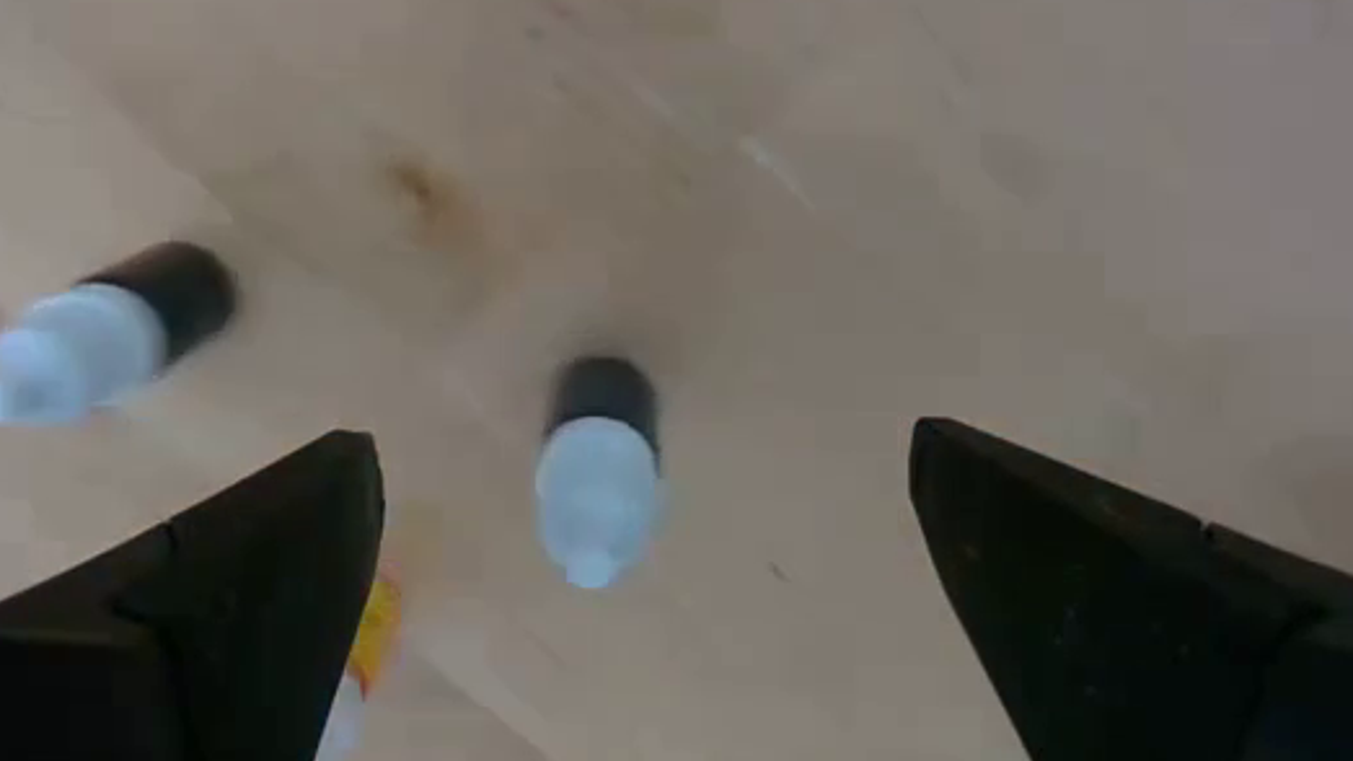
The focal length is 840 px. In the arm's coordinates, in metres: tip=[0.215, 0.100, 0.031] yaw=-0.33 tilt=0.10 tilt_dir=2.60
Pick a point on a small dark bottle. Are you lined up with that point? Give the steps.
Small dark bottle: pixel (601, 459)
Going straight down, the gripper lands at: (651, 339)
Error right in the picture ~ -0.007 m
Error up in the picture ~ -0.009 m
Picture right, in the arm's axes = (cos(yaw), sin(yaw)) = (cos(-0.33), sin(-0.33)) = (0.946, -0.324)
Picture up, in the arm's axes = (-sin(yaw), cos(yaw)) = (0.324, 0.946)
Move = error right * picture right + error up * picture up = -0.007 * (0.946, -0.324) + (-0.009) * (0.324, 0.946) = (-0.010, -0.006) m
New position = tip + move = (0.215, 0.100) + (-0.010, -0.006) = (0.205, 0.094) m
Distance to move = sqrt((-0.010)**2 + (-0.006)**2) = 0.012 m
Lined up (within 0.02 m)? 0.012 < 0.02, so yes
